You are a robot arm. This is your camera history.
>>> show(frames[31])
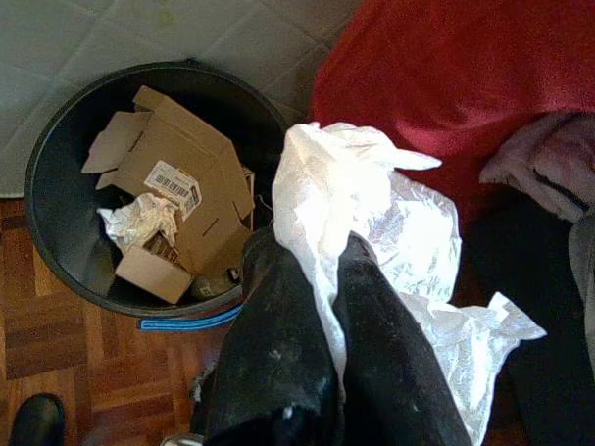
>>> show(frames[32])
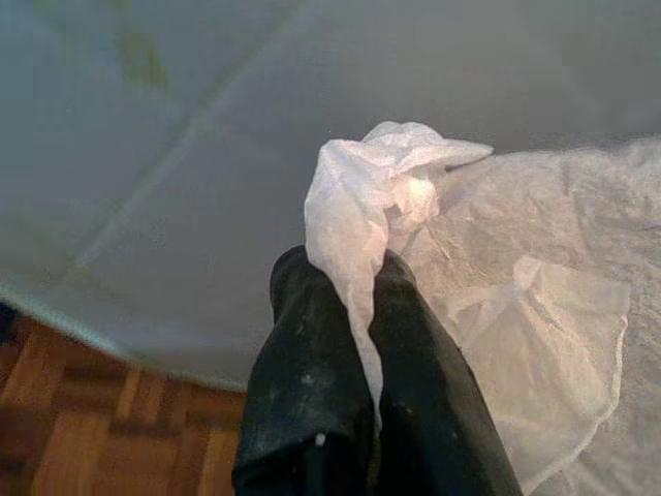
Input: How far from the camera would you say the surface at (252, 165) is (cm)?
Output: 17.4
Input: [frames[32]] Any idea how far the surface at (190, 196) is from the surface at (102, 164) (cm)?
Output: 3.9
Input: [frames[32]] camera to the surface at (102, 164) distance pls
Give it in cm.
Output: 18.3
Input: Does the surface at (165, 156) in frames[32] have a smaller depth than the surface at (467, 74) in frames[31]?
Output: yep
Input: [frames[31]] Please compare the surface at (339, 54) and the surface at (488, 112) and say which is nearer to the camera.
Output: surface at (488, 112)
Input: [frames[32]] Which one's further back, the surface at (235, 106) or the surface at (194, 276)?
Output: surface at (194, 276)
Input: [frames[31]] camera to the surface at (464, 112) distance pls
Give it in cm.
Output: 29.4
